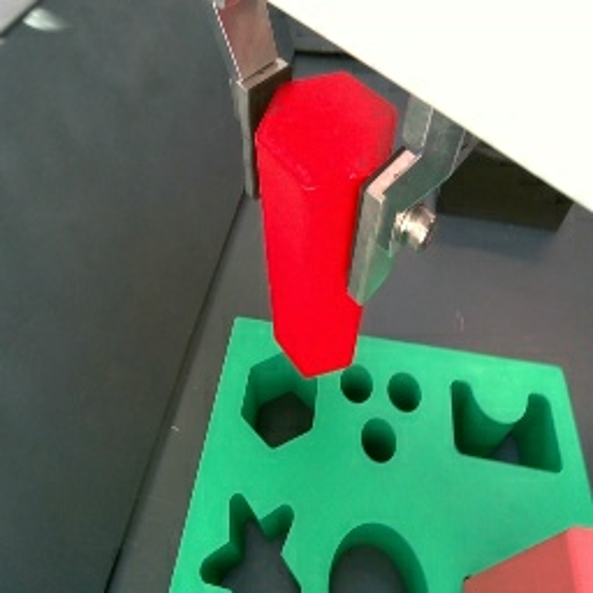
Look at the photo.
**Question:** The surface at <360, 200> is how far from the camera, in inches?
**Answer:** The depth is 4.5 in.

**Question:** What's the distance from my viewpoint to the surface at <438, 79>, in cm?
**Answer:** It's 7.4 cm away.

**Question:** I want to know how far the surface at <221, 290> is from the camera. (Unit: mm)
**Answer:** It's 352 mm away.

